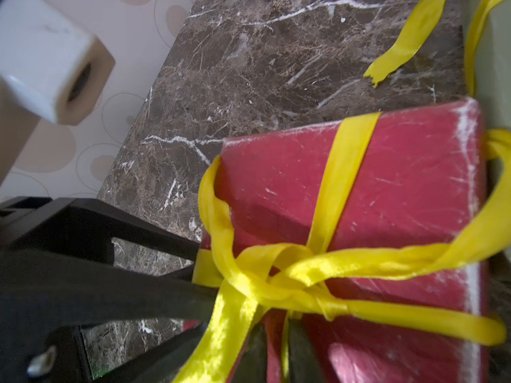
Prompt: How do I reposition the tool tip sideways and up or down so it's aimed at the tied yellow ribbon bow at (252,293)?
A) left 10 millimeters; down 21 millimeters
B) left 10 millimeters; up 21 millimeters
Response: B)

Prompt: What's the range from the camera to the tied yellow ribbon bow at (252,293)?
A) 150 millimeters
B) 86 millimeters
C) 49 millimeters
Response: B)

